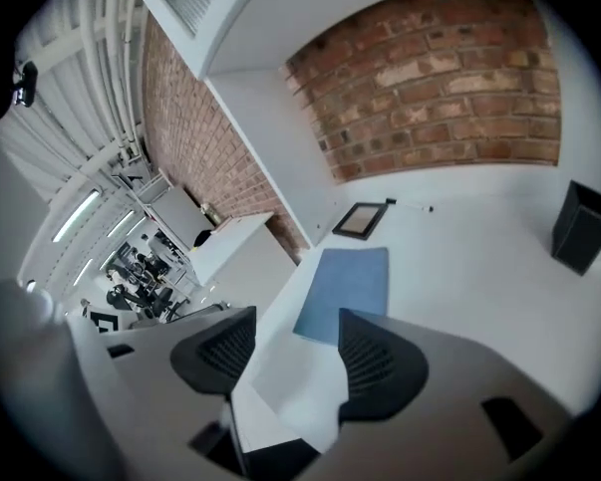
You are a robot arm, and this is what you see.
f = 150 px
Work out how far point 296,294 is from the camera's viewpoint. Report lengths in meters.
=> 0.361 m
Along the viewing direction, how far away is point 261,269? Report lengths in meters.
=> 0.985 m
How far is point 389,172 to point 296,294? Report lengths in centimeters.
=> 49.4 cm
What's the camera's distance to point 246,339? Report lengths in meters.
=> 0.078 m
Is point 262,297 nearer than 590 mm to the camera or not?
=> No
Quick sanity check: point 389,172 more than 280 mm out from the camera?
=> Yes
